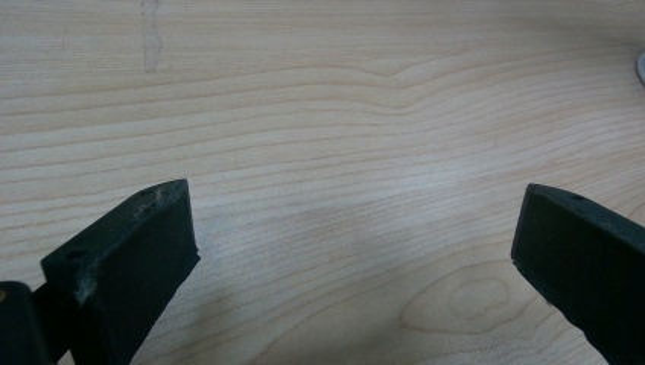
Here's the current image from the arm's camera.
What distance is point x=180, y=198 from the camera at?
[A] 8.1 cm
[B] 12.3 cm
[C] 18.6 cm
[D] 5.4 cm
A
Quick one: depth of point x=329, y=241?
[A] 12.5 cm
[B] 18.2 cm
[C] 26.5 cm
[D] 38.6 cm
A
From the camera, how far is point x=463, y=292?
[A] 12.0 cm
[B] 25.7 cm
[C] 55.0 cm
A
For this photo, is point x=323, y=22 or point x=172, y=126 closer to the camera?
[A] point x=323, y=22
[B] point x=172, y=126
B
i need the depth for point x=508, y=311
[A] 11.8 cm
[B] 8.0 cm
A
How far back from the lens is point x=87, y=75?
[A] 87.1 cm
[B] 49.3 cm
[C] 27.9 cm
[D] 15.8 cm
D
